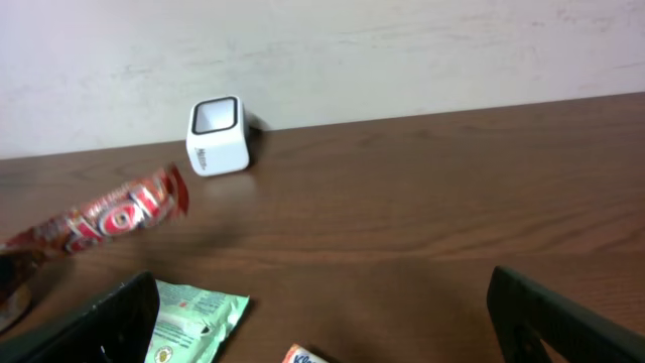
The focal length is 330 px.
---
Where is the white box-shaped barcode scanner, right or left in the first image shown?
Left
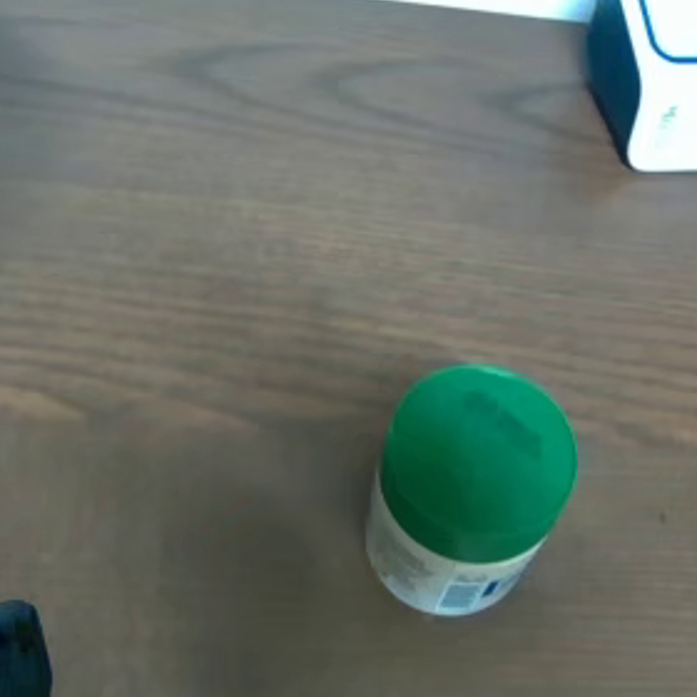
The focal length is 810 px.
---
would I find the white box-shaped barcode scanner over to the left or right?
Right
